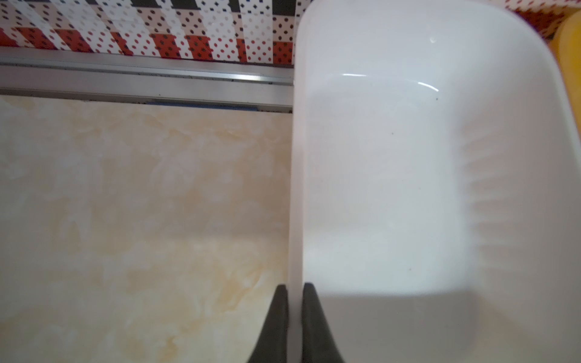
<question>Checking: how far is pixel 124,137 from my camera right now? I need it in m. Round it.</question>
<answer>0.16 metres.</answer>
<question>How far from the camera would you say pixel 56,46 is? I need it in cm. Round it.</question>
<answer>19 centimetres.</answer>
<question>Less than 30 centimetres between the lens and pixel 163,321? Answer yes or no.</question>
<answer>Yes.</answer>
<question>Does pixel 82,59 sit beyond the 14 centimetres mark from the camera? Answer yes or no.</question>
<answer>Yes.</answer>
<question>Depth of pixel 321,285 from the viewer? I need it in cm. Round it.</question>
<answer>15 centimetres.</answer>
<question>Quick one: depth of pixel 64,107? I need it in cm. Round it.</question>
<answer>16 centimetres.</answer>
